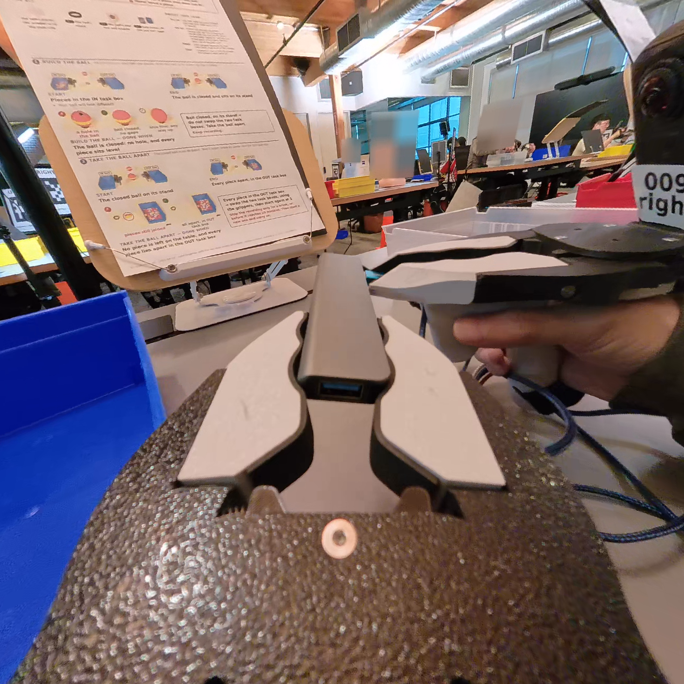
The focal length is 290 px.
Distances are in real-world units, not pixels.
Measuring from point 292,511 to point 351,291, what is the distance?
143mm

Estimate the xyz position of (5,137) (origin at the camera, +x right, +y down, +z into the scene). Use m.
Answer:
(-0.625, -0.380, 0.534)

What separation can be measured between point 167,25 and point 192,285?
364 millimetres

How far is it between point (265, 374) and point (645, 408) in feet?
0.641

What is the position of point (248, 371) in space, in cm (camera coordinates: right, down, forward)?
(-3.0, 0.9, 9.1)

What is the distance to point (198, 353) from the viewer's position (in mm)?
381

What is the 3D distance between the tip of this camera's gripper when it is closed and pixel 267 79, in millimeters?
527

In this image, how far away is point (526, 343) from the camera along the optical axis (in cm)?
14.8

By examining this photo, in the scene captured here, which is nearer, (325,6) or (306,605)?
(306,605)

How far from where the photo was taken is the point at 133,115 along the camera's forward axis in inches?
14.50

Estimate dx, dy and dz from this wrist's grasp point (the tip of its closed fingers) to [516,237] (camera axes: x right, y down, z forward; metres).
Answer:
(0.109, -0.055, 0.036)

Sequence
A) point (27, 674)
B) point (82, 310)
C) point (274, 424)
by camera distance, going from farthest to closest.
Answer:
1. point (82, 310)
2. point (274, 424)
3. point (27, 674)

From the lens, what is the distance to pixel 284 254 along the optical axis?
1.430 feet

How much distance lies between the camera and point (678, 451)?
18.4 centimetres

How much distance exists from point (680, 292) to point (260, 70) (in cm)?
59.3

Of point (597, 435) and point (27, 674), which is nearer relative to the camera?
point (27, 674)

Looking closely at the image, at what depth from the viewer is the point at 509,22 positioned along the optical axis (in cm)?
466.3

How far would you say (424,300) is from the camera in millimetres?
151

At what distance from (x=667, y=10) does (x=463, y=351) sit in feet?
28.037

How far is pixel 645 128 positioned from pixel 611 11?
1.153 metres

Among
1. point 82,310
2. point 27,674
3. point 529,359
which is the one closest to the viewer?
point 27,674

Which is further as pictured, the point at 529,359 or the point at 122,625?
the point at 529,359

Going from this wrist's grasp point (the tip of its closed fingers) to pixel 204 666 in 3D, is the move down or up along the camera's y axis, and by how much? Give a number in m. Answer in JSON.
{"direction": "down", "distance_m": 0.052}

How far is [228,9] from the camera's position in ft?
1.501

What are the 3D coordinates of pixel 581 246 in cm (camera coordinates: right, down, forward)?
(11.6, -4.6, 14.0)

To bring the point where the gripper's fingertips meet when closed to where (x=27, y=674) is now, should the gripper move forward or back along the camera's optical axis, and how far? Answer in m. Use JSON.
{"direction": "back", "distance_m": 0.104}

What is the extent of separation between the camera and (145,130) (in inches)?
14.63
